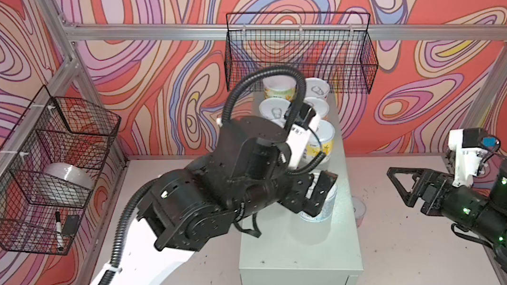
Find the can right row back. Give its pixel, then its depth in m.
(359, 208), 1.024 m
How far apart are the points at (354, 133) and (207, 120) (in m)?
0.510
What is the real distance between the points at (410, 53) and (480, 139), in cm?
58.3
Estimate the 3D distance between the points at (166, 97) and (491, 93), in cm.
100.7
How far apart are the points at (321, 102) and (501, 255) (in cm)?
47.0
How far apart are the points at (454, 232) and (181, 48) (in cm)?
83.6
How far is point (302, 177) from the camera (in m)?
0.475
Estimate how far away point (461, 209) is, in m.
0.518
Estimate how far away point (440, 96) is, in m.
1.118
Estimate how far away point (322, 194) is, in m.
0.485
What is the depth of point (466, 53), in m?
1.004
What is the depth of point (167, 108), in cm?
112.5
